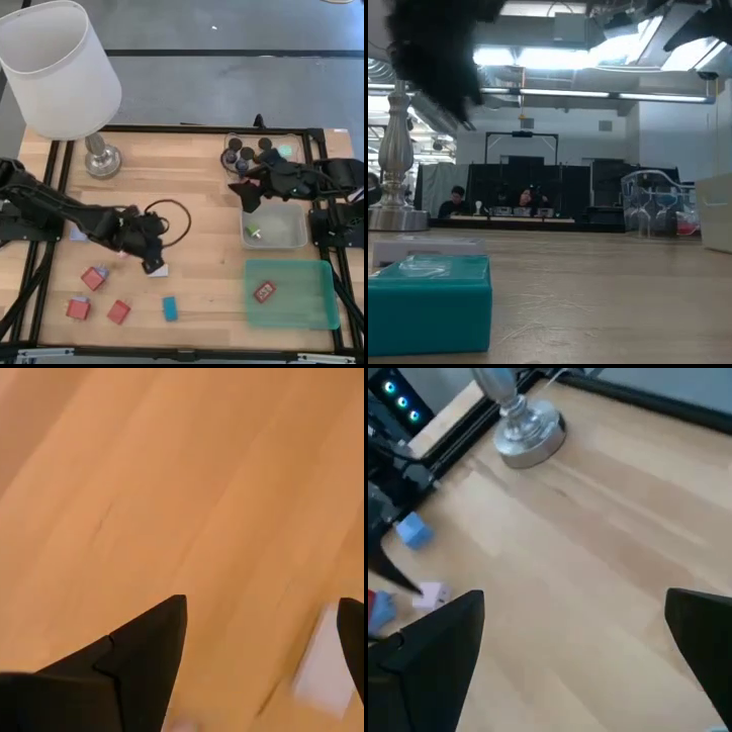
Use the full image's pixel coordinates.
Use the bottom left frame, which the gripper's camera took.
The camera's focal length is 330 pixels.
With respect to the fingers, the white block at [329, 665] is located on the right.
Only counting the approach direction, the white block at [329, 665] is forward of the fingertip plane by 3.0 inches.
